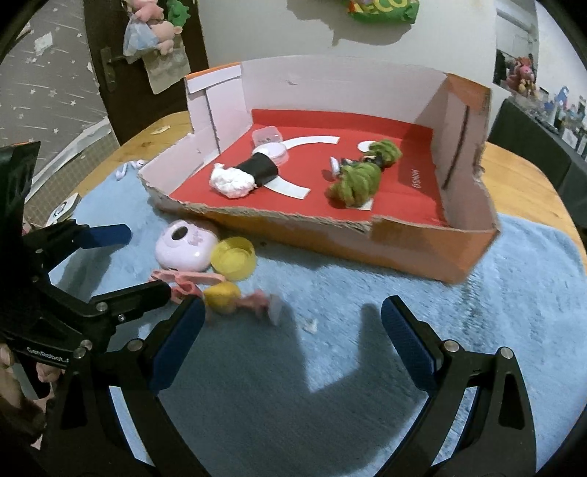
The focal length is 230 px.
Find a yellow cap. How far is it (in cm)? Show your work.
Position in the image: (233, 259)
Edges: (211, 264), (255, 254)
Size in pixels = √((255 - 211)² + (264 - 254)²) = 45 px
Physical size ≈ 3.0 cm
Distance = focal length × physical size / size in pixels = 230 × 3.0 / 45 = 15.3 cm
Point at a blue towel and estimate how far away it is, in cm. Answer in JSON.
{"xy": [261, 400], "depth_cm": 9.5}
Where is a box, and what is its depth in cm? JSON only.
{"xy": [329, 93], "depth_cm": 24.9}
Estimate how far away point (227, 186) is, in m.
0.182
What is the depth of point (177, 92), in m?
1.071
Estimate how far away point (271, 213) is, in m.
0.110
